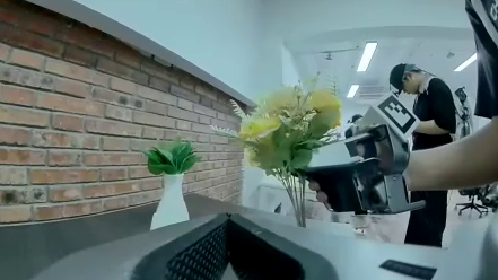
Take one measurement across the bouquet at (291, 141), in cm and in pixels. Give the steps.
Physical span ≈ 12.5 cm
Opposite edges: (261, 169), (339, 100)
Apparent span = √((339 − 261)² + (169 − 100)²) = 104 px
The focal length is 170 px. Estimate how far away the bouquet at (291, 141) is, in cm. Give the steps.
Distance = focal length × physical span / apparent span = 170 × 12.5 / 104 = 20.4 cm
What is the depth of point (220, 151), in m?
1.233
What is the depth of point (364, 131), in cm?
19.2
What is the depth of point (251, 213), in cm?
69.7
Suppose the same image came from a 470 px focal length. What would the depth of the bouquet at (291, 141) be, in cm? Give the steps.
Distance = focal length × physical span / apparent span = 470 × 12.5 / 104 = 56.5 cm
